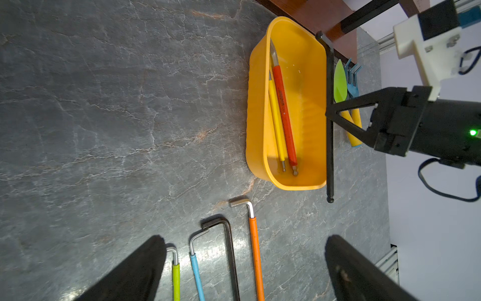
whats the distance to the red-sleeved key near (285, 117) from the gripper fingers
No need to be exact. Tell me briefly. approx 10 inches
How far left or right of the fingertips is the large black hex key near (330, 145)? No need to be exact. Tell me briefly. Should be 5 inches to the right.
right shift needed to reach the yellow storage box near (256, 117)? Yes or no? Yes
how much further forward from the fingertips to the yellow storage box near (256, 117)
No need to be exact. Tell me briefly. Close to 7 inches.
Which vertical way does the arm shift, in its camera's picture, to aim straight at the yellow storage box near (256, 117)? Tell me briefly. Up in the wrist-cam view.
